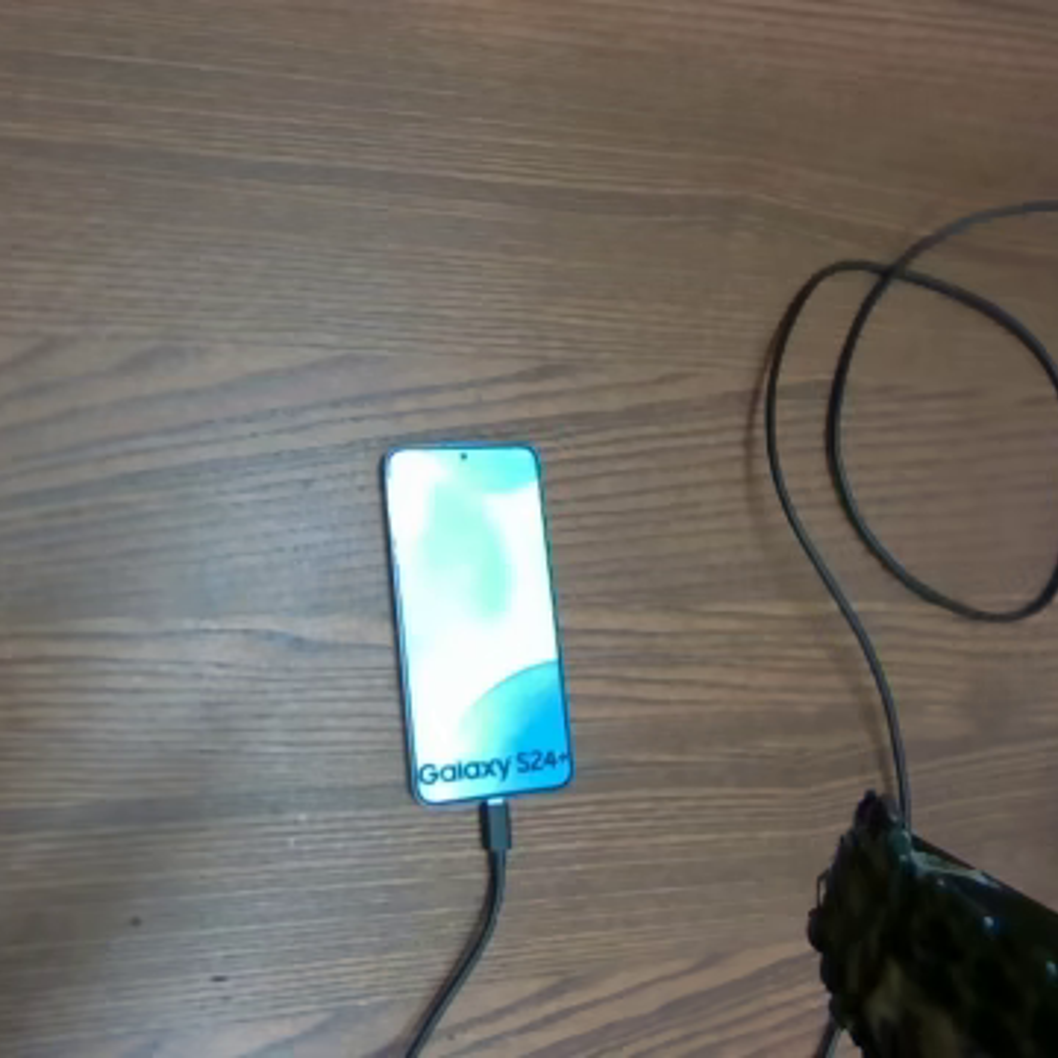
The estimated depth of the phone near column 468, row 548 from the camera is 432mm.
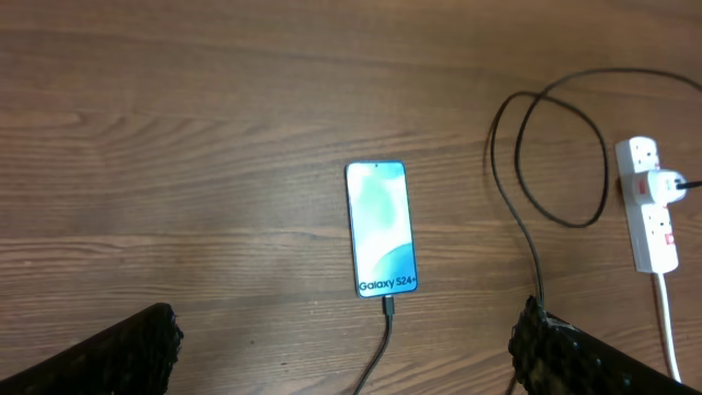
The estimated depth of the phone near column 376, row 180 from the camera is 428mm.
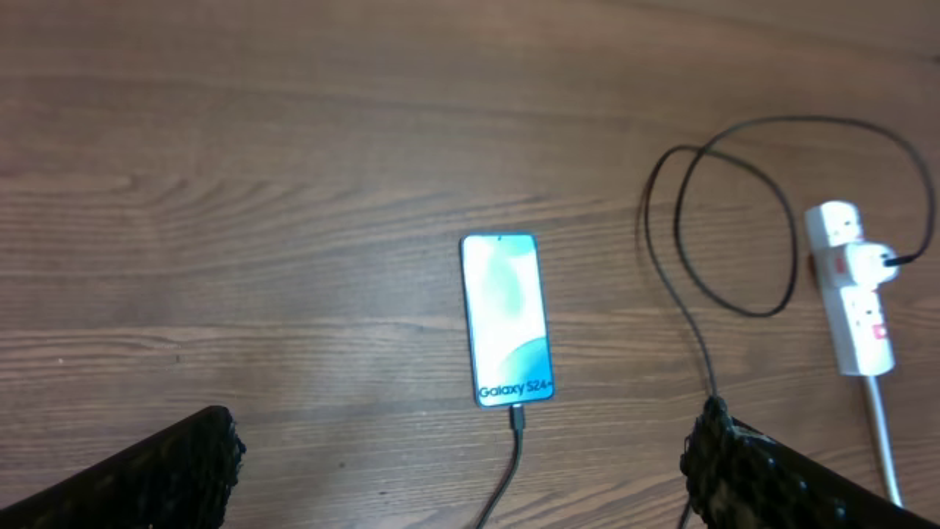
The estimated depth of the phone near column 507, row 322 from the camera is 443mm.
